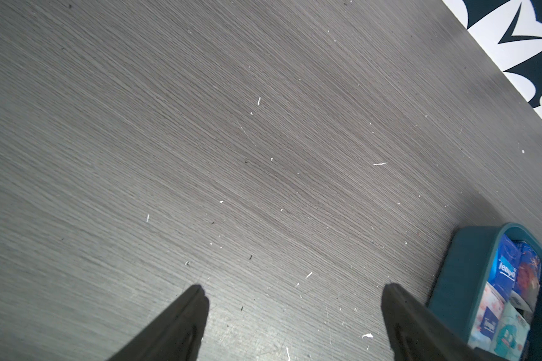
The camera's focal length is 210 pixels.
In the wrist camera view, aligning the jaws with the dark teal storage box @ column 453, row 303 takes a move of 21 cm right and 16 cm down.
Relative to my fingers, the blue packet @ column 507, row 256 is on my right.
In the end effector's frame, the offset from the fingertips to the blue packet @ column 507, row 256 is 29 cm right, 12 cm down and 14 cm forward.
